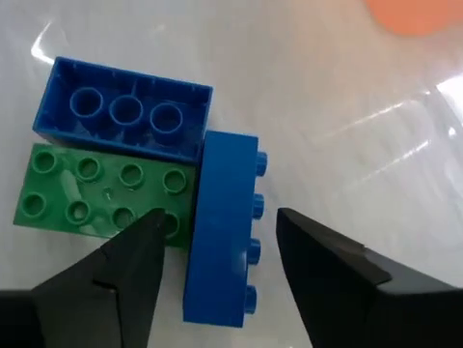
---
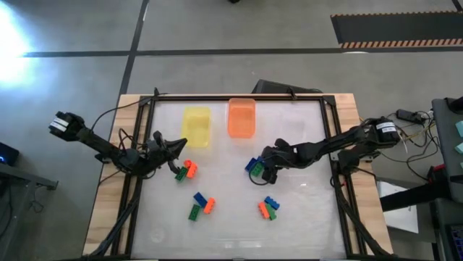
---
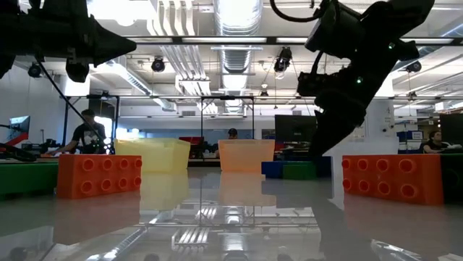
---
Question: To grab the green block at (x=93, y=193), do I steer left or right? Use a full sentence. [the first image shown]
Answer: For alignment with the green block at (x=93, y=193), the direction of travel is left.

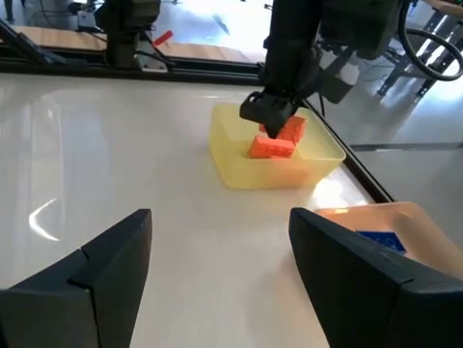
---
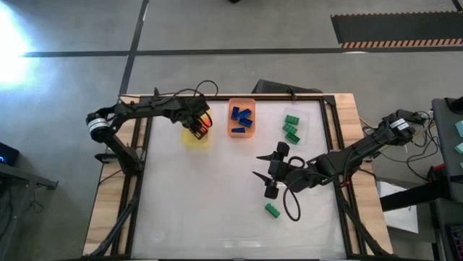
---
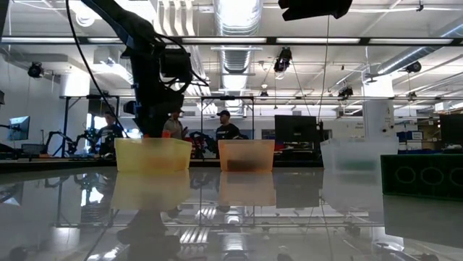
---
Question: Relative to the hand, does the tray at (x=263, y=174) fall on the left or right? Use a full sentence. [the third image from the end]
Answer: Relative to my fingers, the tray at (x=263, y=174) is on my right.

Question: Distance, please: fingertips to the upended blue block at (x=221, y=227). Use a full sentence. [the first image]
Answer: The gap from the gripper tips to the upended blue block at (x=221, y=227) is around 0.7 centimetres.

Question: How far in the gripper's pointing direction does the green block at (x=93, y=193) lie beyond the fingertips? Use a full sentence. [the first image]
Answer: Along the tool axis, the green block at (x=93, y=193) sits beyond the tool tip by 1.5 centimetres.

